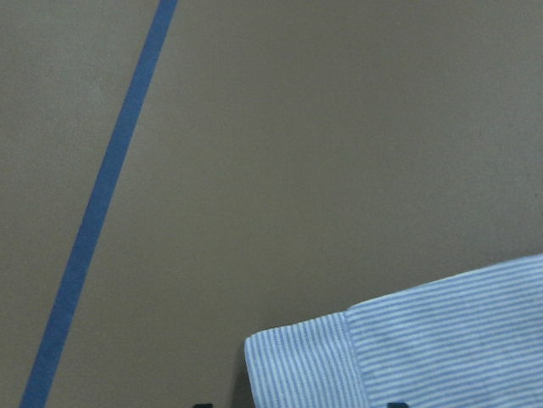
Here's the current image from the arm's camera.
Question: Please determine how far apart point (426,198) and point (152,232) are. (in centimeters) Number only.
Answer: 12.8

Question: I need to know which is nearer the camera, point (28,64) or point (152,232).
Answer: point (152,232)

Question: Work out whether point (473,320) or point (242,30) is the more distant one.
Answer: point (242,30)

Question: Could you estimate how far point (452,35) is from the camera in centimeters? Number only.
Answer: 21.7

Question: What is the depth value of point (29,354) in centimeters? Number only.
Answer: 16.2

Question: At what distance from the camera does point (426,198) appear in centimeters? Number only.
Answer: 18.6

